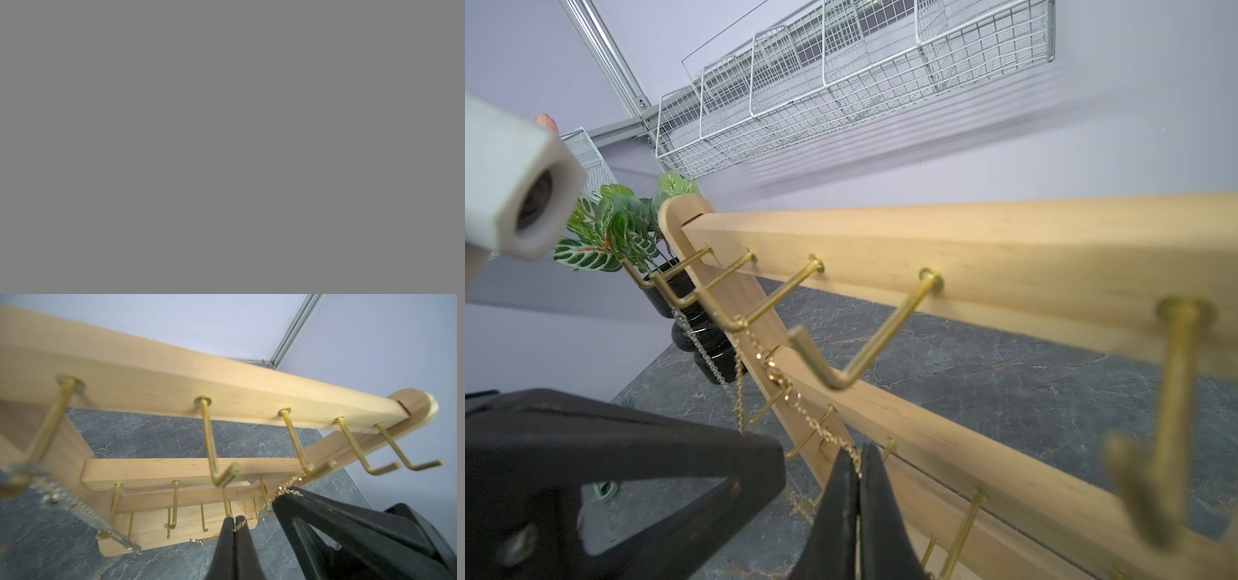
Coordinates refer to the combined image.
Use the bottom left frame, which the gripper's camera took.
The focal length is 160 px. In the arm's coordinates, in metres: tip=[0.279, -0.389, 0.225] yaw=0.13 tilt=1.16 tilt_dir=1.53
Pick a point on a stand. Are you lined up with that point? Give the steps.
Stand: at (222, 392)
Going straight down, the gripper lands at: (182, 551)
Error right in the image: about -0.026 m, ignoring height (the point only appears right of the landing spot because of the viewpoint)
Error up in the image: about 0.034 m
Image right, in the arm's axes = (cos(yaw), sin(yaw)) = (cos(0.13), sin(0.13)) = (0.992, 0.130)
Image up, in the arm's axes = (-sin(yaw), cos(yaw)) = (-0.130, 0.992)
Move = error right * image right + error up * image up = -0.026 * (0.992, 0.130) + 0.034 * (-0.130, 0.992) = (-0.030, 0.030) m
New position = tip + move = (0.279, -0.389) + (-0.030, 0.030) = (0.249, -0.359) m
Distance to move = sqrt((-0.030)^2 + 0.030^2) = 0.042 m
Lined up (within 0.02 m)? 0.042 >= 0.02, so no
